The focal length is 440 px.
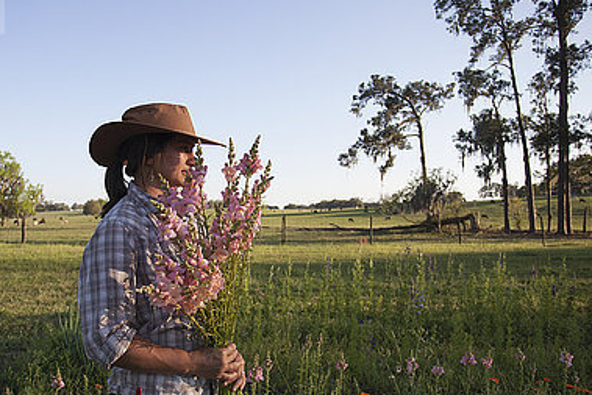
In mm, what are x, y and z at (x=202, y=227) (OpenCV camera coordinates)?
(-366, 116, 1667)

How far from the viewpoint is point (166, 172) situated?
1875 mm

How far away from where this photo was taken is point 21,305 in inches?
318

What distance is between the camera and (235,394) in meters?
1.92

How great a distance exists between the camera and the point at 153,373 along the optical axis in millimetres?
1590

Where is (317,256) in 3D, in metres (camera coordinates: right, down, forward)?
(0.78, 2.37, 17.51)

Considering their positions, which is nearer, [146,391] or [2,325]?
[146,391]

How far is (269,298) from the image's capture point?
22.2 feet

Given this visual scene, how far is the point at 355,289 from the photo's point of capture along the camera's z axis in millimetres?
7184

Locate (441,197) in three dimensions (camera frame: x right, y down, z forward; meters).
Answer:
(10.04, 0.12, 32.99)

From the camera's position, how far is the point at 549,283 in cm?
751

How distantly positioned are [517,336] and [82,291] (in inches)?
241

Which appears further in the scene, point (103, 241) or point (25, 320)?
point (25, 320)

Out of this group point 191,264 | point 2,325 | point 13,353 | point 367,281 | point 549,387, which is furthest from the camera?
point 367,281

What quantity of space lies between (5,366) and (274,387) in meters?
3.22

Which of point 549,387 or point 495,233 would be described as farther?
point 495,233

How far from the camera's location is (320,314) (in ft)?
22.1

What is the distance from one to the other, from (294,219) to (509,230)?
35.8 m

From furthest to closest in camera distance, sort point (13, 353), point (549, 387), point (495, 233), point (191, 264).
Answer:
point (495, 233) → point (13, 353) → point (549, 387) → point (191, 264)

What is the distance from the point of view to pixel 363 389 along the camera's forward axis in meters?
4.64

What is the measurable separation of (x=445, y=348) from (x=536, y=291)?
4235 millimetres

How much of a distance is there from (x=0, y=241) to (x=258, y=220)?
32.3 meters

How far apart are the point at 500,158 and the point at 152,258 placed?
36.5m
